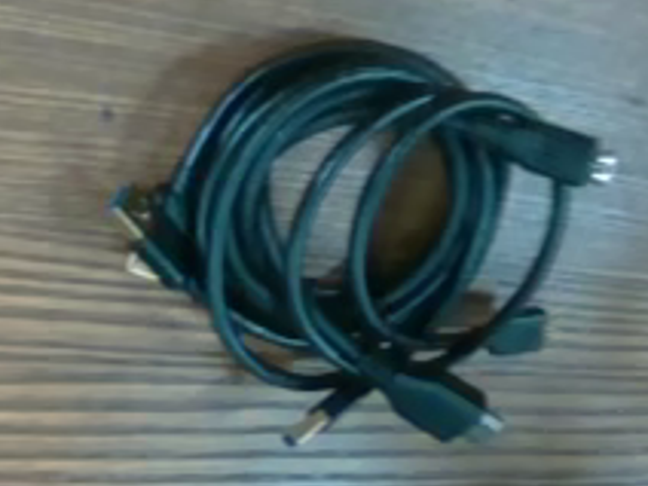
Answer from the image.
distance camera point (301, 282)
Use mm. ~299 millimeters
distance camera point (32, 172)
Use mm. ~273 millimeters
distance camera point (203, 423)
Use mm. ~318 millimeters
